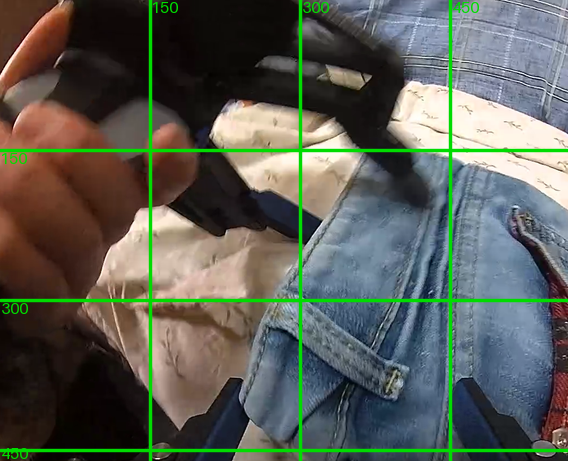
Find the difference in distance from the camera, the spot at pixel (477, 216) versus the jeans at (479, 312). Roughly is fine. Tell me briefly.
I'd say 34 millimeters.
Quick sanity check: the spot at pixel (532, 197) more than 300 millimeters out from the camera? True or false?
false
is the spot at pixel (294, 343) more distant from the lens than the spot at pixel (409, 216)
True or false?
false
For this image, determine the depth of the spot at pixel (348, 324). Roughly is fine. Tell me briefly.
It's about 117 millimeters away.
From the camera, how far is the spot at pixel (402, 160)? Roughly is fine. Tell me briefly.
Approximately 141 millimeters.
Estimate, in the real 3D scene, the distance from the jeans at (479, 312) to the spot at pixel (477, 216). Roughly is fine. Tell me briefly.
approx 56 millimeters
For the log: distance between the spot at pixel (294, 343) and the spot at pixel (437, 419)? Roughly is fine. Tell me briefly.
Roughly 59 millimeters in a straight line.
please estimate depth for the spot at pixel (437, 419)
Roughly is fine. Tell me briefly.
95 millimeters from the camera.
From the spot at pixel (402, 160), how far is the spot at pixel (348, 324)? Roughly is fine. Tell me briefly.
Looks like 76 millimeters.
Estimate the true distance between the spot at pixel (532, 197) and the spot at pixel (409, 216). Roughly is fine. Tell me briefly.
Somewhere around 82 millimeters.
